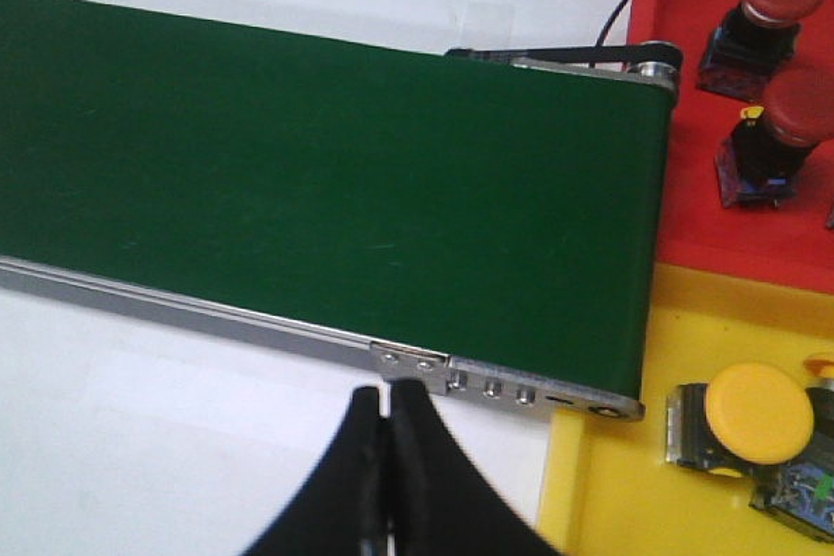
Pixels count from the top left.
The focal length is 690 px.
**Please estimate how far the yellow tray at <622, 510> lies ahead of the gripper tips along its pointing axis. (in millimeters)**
About 156 mm

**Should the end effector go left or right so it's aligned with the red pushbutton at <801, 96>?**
Right

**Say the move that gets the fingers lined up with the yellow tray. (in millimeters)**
Right by 108 mm / down by 153 mm

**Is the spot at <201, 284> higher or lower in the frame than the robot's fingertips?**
Higher

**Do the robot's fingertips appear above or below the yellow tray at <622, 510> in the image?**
Above

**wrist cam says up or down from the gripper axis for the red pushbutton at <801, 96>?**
Up

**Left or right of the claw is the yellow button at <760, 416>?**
Right

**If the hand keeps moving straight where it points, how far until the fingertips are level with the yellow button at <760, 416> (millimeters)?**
About 118 mm

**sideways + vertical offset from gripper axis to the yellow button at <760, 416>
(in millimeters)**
Right by 137 mm / down by 77 mm

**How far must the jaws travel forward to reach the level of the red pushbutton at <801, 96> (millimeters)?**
About 207 mm

